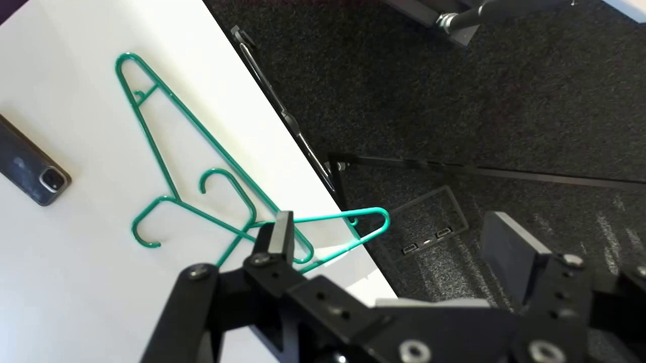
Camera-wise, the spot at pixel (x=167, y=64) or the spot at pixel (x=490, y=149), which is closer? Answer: the spot at pixel (x=167, y=64)
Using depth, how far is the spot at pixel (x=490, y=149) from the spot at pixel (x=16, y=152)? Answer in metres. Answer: 1.323 m
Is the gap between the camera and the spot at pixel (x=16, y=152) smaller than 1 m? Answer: yes
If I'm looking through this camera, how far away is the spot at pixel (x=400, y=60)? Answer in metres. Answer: 1.184 m
